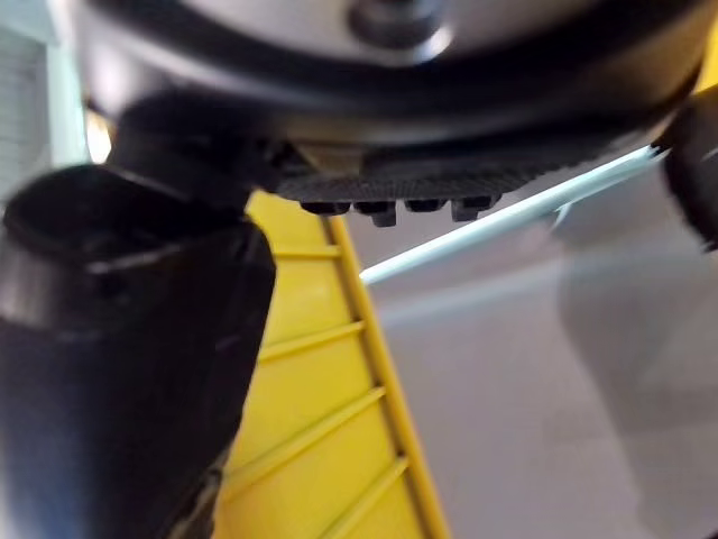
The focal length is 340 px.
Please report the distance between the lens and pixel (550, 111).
0.051 meters

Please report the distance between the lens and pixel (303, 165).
0.061 meters

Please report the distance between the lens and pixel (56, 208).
0.042 meters

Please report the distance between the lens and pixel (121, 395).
0.045 meters

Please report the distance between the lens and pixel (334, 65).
0.045 meters

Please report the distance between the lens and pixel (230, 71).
0.044 meters

